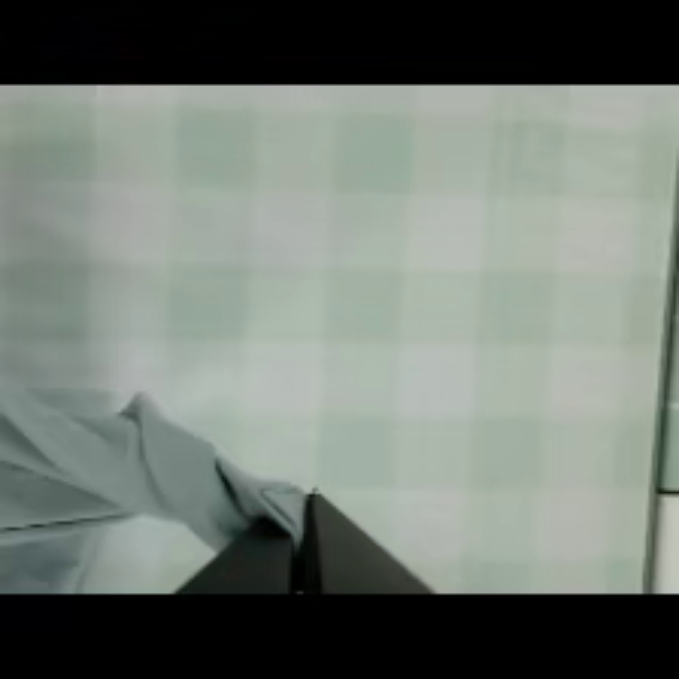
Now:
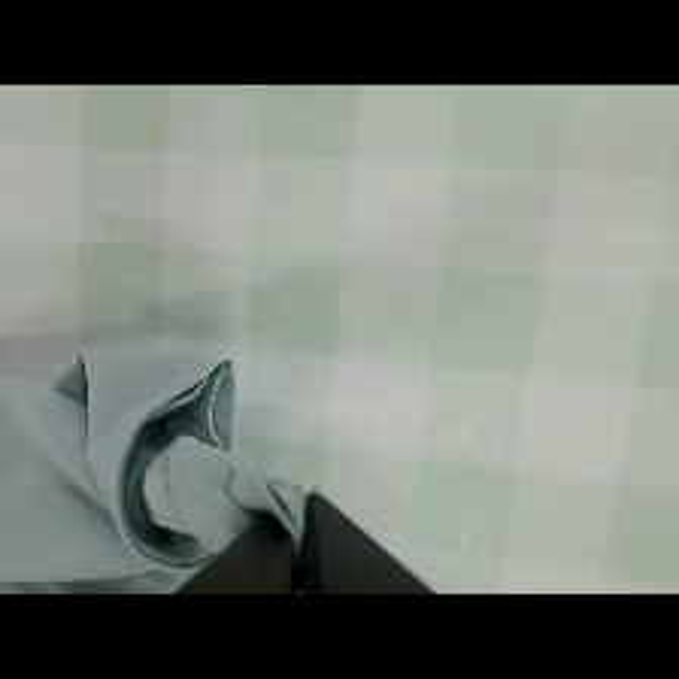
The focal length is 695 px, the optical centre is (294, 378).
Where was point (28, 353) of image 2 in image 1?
out of view
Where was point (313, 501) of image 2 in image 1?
on the gripper
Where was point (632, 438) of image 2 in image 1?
hidden
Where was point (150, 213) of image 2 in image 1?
out of view
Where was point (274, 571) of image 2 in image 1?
on the gripper
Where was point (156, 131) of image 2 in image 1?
out of view
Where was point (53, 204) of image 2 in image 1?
out of view
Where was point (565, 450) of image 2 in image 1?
hidden
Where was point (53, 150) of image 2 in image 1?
out of view
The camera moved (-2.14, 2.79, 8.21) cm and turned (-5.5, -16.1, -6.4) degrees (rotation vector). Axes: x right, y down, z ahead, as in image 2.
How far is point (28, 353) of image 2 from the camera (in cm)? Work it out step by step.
Match in image 1: out of view, so can't triangulate
Depth ≈ 31.5 cm
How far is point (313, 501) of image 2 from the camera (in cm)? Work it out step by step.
Match in image 1: it moves with the camera, so can't triangulate
Depth ≈ 18.9 cm
